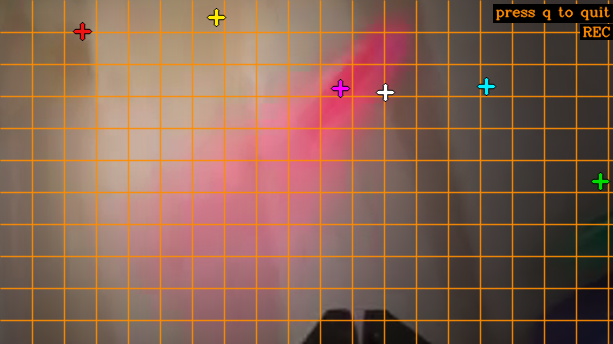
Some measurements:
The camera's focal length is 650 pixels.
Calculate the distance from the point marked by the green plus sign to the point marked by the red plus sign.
6 in or so.
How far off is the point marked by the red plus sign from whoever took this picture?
The camera is 7 in from the point marked by the red plus sign.
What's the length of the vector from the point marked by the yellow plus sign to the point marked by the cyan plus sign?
Around 3 in.
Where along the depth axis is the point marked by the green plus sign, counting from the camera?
Approximately 6 in.
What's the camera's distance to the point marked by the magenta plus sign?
It's 6 in away.
